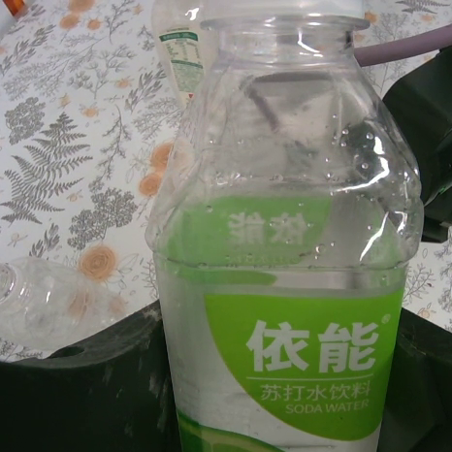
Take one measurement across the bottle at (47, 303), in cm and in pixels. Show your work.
True size ≈ 6.6 cm
Edge pixels: (47, 261), (47, 349)
Apparent size = 349 - 261 = 88 px
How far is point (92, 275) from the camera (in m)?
0.40
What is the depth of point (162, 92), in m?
0.49
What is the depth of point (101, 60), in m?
0.52
